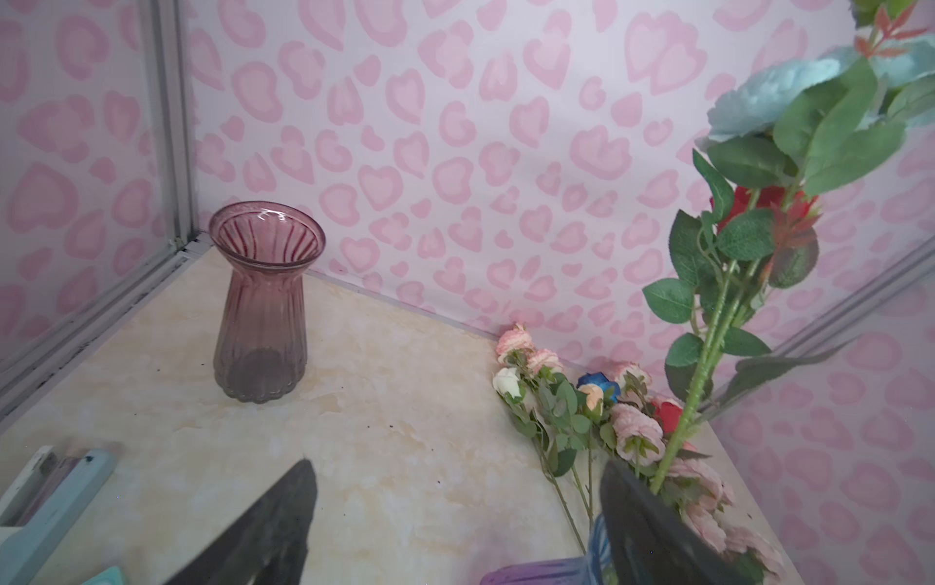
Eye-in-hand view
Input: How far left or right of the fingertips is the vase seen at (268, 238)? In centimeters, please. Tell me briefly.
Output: From here, 19.2 centimeters to the left.
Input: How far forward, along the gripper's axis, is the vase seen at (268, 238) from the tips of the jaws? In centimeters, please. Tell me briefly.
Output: Roughly 27.2 centimeters ahead of the tips.
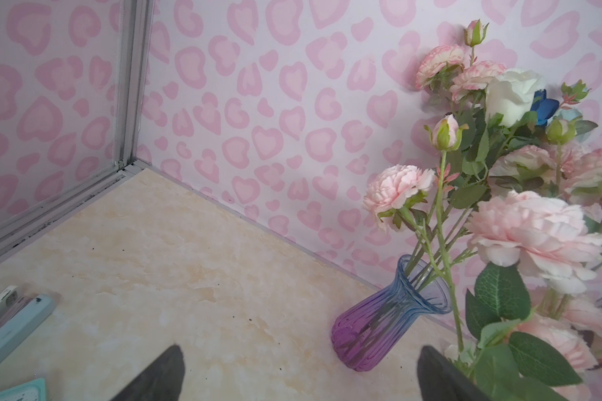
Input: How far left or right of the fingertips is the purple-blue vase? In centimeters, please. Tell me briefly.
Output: From here, 13.2 centimeters to the right.
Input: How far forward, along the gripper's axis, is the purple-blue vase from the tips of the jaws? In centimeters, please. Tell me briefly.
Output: Roughly 26.0 centimeters ahead of the tips.
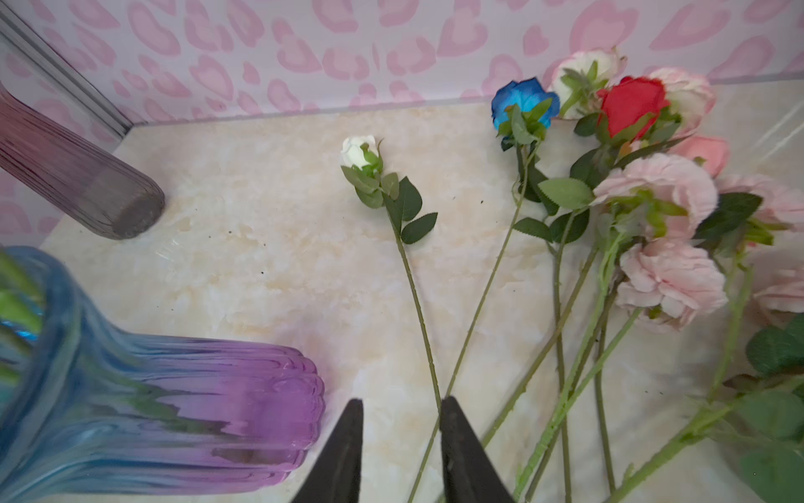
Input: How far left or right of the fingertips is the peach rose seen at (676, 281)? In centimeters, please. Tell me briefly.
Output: From here, 21.9 centimeters to the right.
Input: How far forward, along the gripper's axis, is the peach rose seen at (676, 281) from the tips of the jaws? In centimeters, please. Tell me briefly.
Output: Roughly 12.2 centimeters ahead of the tips.
